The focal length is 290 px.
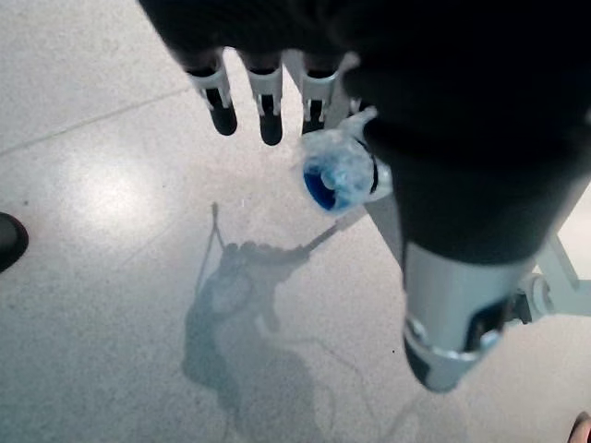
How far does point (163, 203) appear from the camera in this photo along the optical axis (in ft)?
1.28

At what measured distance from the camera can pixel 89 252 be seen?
351 mm

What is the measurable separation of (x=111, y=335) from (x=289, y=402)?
0.814 feet

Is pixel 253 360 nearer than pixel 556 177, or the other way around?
pixel 556 177

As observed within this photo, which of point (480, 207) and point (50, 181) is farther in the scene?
point (50, 181)

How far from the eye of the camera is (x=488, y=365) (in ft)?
1.87

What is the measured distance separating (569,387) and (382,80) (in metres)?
0.91

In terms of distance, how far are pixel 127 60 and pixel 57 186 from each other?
0.641 feet

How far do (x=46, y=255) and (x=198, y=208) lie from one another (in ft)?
0.58

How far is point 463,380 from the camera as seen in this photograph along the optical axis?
538 mm

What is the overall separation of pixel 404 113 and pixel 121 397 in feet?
1.35

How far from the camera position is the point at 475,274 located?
78 millimetres

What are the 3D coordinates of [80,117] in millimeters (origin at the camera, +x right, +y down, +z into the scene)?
(-277, -150, 365)

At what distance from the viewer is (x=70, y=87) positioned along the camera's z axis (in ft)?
1.20

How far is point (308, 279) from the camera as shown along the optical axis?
457 millimetres

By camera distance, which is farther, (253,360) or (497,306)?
(253,360)

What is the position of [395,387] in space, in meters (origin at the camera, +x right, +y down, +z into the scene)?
(0.158, 0.251, 0.482)

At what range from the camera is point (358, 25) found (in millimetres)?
62

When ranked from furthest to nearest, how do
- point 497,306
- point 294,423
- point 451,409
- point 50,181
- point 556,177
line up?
1. point 451,409
2. point 294,423
3. point 50,181
4. point 497,306
5. point 556,177

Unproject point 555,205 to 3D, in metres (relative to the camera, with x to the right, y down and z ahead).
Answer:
(0.066, -0.008, 0.074)

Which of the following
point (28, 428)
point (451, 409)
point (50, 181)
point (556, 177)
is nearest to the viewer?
point (556, 177)

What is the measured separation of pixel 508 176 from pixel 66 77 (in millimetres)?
496

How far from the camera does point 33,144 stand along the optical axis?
13.53 inches
